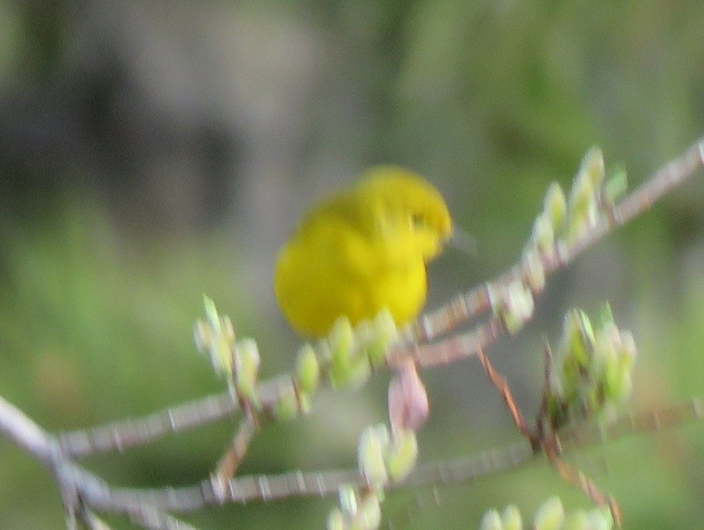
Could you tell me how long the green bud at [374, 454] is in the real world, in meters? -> 0.020
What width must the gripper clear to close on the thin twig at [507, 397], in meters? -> 0.004
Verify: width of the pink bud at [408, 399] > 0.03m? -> no
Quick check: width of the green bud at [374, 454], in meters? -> 0.009
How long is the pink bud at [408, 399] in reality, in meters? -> 0.025
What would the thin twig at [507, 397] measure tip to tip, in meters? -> 0.038
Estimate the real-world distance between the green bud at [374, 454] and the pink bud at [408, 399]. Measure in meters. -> 0.059
